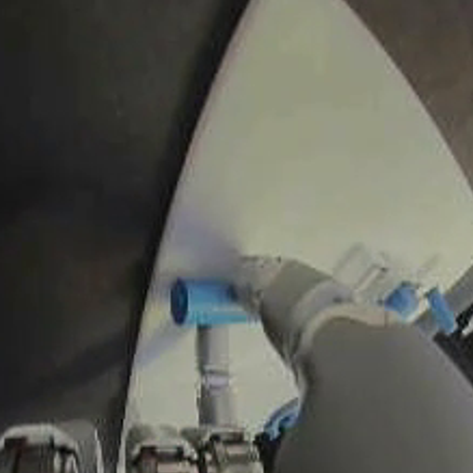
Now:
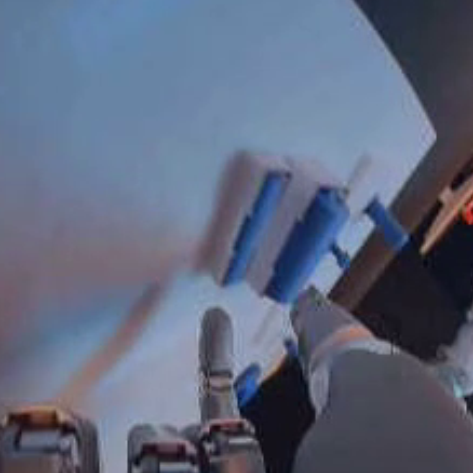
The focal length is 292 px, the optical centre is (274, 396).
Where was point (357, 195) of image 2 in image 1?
[424, 286]
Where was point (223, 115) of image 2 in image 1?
[355, 219]
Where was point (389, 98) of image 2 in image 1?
[463, 216]
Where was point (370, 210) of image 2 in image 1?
[429, 295]
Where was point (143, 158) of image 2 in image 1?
[302, 234]
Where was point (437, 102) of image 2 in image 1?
out of view
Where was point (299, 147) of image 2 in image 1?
[392, 246]
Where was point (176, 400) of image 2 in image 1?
[241, 407]
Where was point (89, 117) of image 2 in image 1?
[286, 201]
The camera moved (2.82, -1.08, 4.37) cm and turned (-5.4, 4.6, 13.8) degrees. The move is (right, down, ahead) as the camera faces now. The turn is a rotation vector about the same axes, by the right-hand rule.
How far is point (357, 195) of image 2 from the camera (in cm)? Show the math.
Match in image 1: (424, 286)
Lens distortion: too large to triangulate
Estimated depth ≈ 21.0 cm
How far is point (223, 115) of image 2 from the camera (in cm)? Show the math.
Match in image 1: (355, 219)
Lens distortion: too large to triangulate
Estimated depth ≈ 8.3 cm
